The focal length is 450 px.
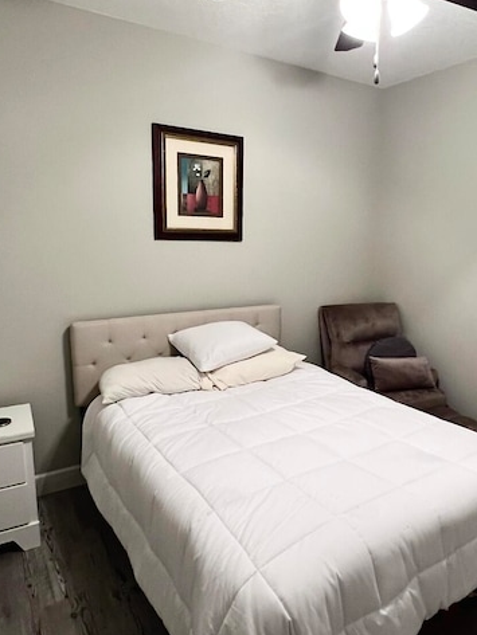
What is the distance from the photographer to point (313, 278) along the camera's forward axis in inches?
137

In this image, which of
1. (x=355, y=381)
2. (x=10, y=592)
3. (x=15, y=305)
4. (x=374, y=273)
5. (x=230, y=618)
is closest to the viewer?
(x=230, y=618)

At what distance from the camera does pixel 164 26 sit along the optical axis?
2615 mm

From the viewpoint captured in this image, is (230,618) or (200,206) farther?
(200,206)

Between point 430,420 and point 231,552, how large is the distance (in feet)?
3.91

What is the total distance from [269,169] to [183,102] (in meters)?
0.71

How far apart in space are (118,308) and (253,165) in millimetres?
1305

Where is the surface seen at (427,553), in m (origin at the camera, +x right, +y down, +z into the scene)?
(0.58, 0.72, 1.34)

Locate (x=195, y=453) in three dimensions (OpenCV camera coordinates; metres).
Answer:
(-0.16, 0.53, 1.81)

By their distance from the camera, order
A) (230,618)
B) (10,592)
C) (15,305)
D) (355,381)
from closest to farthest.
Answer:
(230,618), (10,592), (15,305), (355,381)

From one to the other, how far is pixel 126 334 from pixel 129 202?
31.0 inches

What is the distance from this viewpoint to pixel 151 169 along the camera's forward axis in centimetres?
276

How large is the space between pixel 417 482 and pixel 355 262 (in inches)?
95.6

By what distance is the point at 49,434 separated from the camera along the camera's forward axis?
274 centimetres

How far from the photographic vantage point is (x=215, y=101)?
2882 millimetres

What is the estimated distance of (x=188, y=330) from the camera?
2839 millimetres

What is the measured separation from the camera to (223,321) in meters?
2.99

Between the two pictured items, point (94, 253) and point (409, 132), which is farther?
point (409, 132)

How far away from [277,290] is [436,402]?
1350mm

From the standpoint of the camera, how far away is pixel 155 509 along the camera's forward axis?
1.61 metres

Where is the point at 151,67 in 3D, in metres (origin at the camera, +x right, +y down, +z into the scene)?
(-0.49, -1.46, 2.67)

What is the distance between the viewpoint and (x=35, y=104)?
2.46 m
